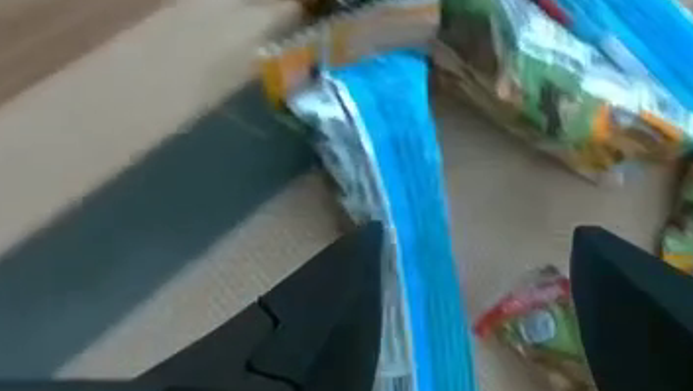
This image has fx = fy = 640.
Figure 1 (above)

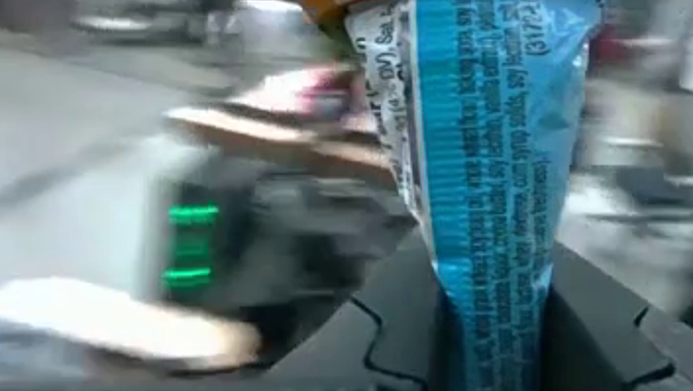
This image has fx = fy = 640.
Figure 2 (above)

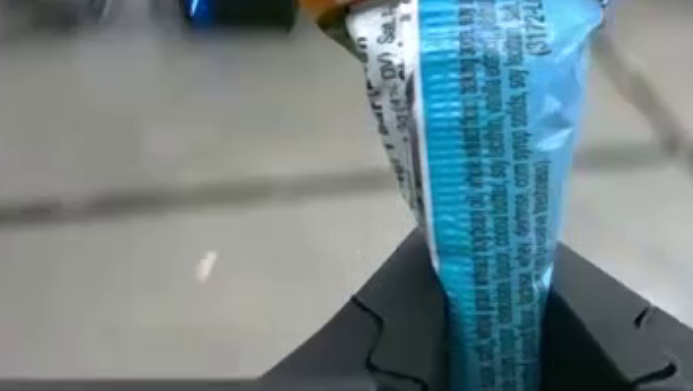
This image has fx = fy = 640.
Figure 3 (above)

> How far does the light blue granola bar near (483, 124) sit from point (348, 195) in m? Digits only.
1.964
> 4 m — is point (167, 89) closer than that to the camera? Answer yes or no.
yes
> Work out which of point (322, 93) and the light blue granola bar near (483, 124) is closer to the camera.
light blue granola bar near (483, 124)
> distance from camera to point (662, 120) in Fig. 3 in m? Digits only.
2.282
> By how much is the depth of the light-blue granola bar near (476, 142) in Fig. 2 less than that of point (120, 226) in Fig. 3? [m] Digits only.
1.894
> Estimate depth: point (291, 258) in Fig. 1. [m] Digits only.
0.158
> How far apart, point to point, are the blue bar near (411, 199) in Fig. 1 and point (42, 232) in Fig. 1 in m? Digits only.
0.073
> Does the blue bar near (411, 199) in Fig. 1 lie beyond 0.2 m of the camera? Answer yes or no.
no
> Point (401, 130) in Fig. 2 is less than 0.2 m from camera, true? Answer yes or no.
yes
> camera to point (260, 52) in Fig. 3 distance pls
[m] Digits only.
2.716
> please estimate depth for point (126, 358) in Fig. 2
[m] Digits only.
0.788
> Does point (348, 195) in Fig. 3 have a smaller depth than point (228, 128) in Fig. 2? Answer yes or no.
no
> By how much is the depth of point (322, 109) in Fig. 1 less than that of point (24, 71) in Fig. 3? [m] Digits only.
2.491
